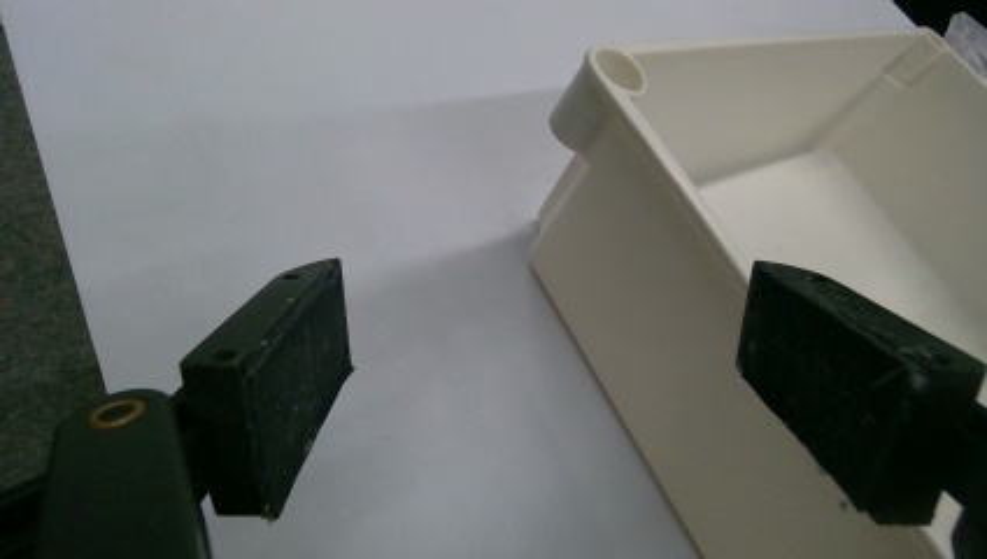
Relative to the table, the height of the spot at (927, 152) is 3.9 cm.
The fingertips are 6.4 cm off the table.
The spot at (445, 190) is 0.0 cm above the table.
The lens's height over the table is 15.6 cm.
